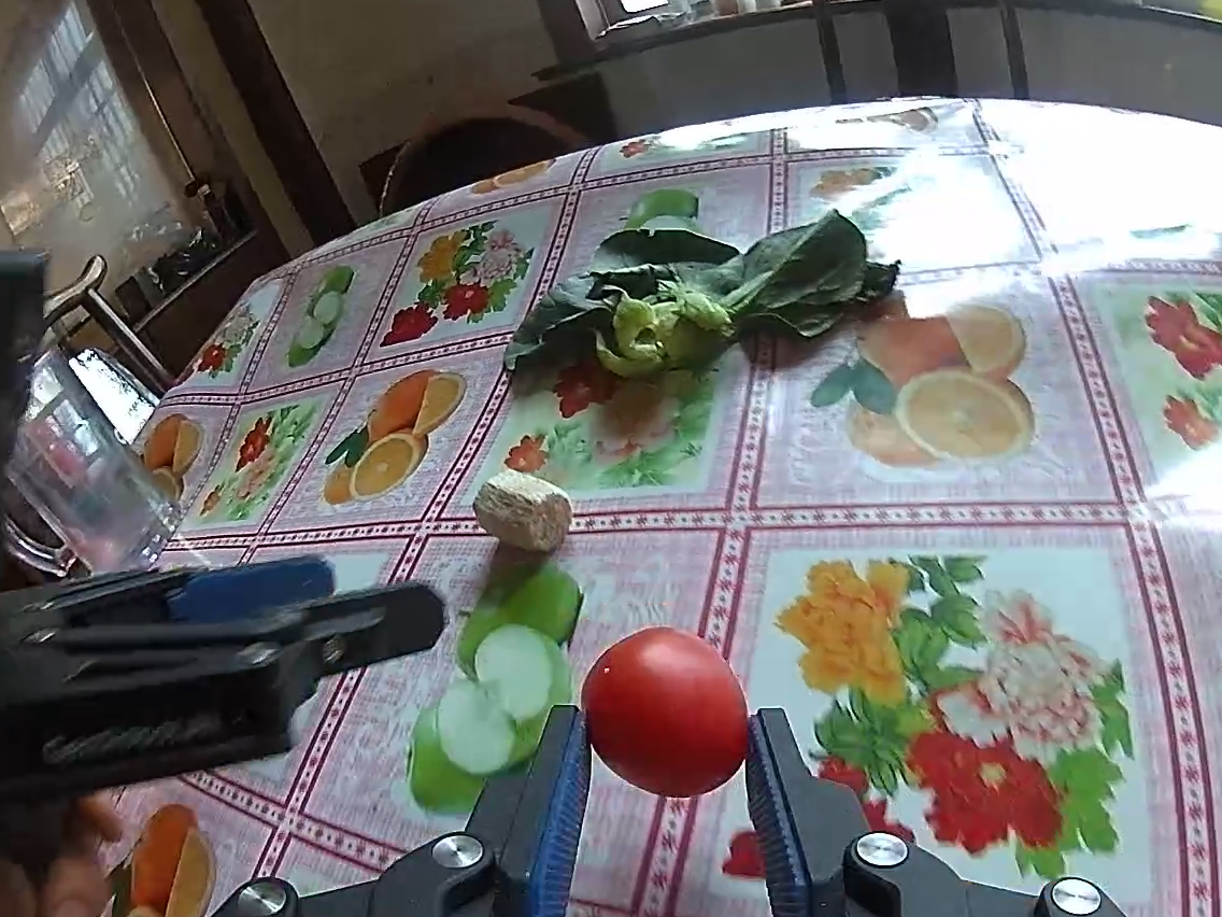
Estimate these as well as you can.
1. Which way would a fan aimed from the green fruit at (439, 783) at the orange at (958, 413) push the air, left or right as seen by the camera?
Right.
2. If you cut out the red tomato at (666, 705) and the orange at (958, 413) and pasted them in a row keeping their left-to-right order, which would be leftmost, the orange at (958, 413) or the red tomato at (666, 705)?
The red tomato.
3. Would shifting the green fruit at (439, 783) to the left, in the camera's view, reduce its clearance from the red tomato at (666, 705)?
No.
4. If you spun the picture half a turn, which of the orange at (958, 413) or the green fruit at (439, 783) would sit higher in the frame?
The green fruit.
5. If a gradient fades the image to black at its bottom edge, which of the red tomato at (666, 705) or the orange at (958, 413) would be dimmed more?
The red tomato.
